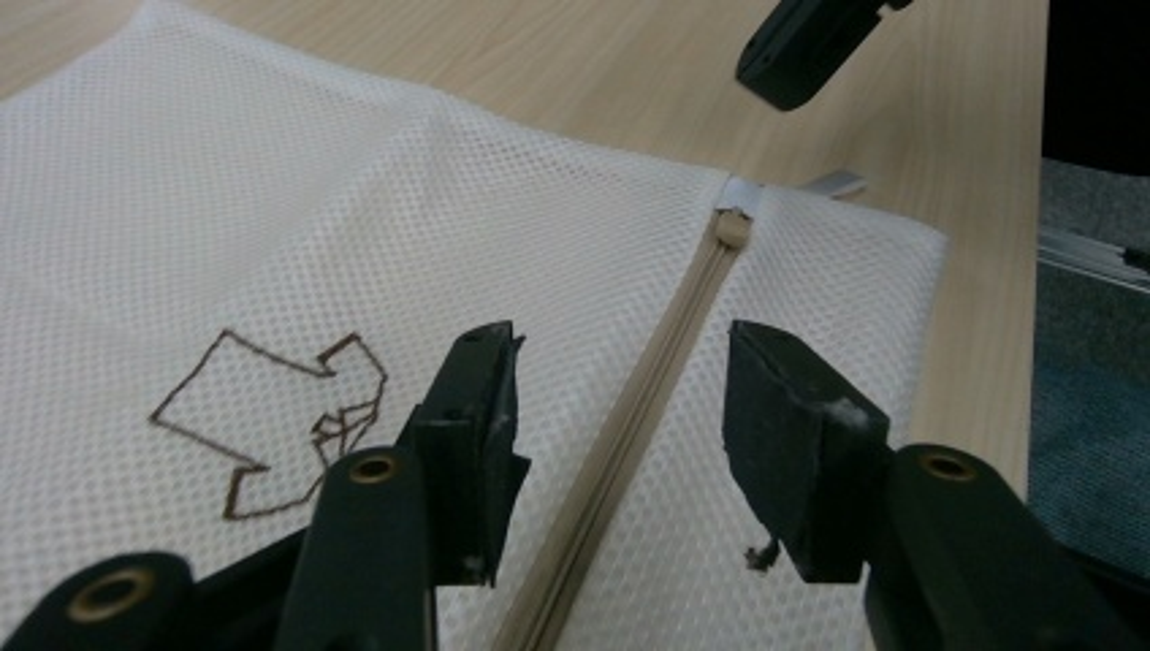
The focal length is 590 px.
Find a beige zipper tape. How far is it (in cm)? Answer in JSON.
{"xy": [532, 625], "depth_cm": 14.5}
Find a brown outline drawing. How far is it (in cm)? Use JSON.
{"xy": [362, 413], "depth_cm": 18.0}
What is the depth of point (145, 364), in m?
0.189
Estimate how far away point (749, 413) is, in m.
0.088
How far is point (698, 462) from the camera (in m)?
0.171
